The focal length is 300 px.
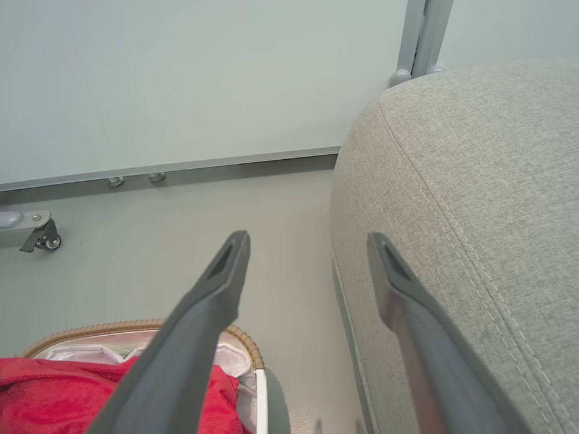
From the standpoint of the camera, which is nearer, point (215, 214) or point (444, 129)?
point (444, 129)

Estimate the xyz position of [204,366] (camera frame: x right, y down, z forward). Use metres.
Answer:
(-0.021, 0.037, 0.072)

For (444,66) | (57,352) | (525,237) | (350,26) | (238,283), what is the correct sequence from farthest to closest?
(444,66)
(350,26)
(57,352)
(525,237)
(238,283)

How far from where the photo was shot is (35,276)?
1.918ft

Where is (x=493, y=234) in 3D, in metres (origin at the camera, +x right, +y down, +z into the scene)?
(0.119, 0.011, 0.167)

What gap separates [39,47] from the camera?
0.471 metres

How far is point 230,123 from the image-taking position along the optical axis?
60.4cm

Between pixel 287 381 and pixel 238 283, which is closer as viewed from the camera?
pixel 238 283

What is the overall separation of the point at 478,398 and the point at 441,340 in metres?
0.013

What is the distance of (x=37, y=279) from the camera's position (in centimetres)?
57.8

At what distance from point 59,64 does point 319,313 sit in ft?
1.993

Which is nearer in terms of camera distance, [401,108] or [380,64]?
[401,108]

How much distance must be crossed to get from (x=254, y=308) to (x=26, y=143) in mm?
575

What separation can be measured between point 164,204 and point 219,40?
0.375 meters

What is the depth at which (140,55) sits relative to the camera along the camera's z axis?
49.6 centimetres

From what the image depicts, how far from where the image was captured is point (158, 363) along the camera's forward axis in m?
0.062

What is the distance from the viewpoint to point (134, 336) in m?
0.351

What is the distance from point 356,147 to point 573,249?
199mm

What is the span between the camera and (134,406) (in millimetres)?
54

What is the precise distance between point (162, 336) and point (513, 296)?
0.541 feet

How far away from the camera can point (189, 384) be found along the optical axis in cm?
6.5

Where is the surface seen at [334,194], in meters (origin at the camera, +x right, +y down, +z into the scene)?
(0.056, -0.027, 0.367)

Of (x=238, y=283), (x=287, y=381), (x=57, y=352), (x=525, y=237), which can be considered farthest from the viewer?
(x=287, y=381)
